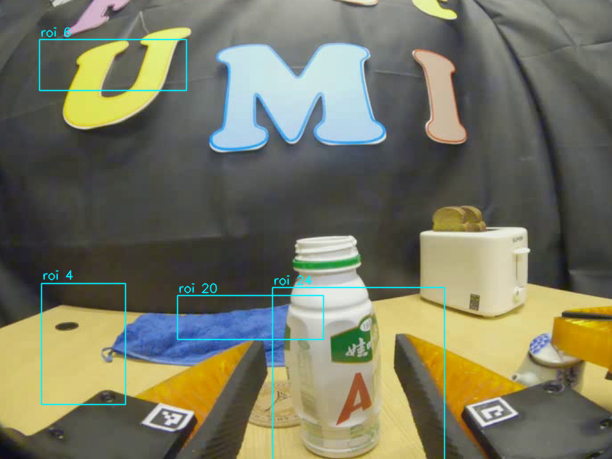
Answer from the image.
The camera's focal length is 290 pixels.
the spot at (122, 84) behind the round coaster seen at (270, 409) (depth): 25 cm
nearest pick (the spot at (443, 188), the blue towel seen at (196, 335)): the blue towel seen at (196, 335)
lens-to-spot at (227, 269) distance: 58 cm
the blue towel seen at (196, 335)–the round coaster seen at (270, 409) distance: 20 cm
